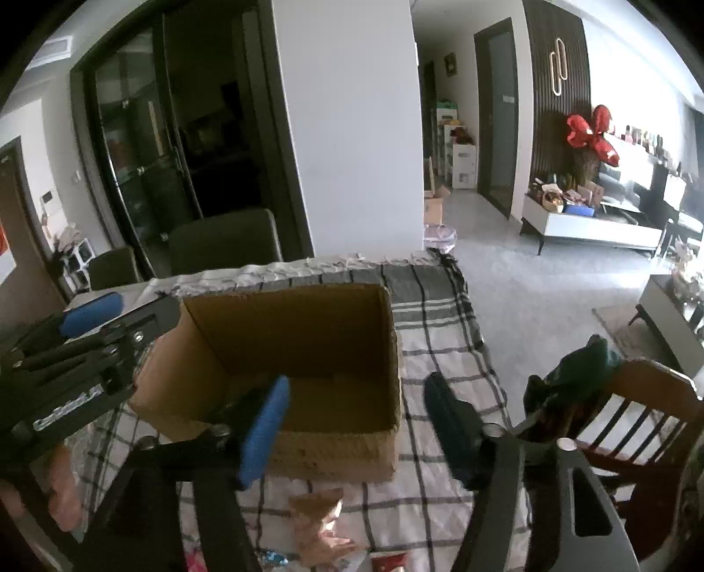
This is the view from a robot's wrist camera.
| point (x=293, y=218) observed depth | 1.423 m |
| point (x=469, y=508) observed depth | 0.200 m |
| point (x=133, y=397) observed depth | 0.168 m |
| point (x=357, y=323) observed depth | 0.277 m |
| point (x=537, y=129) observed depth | 1.474 m |
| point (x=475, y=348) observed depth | 0.358 m |
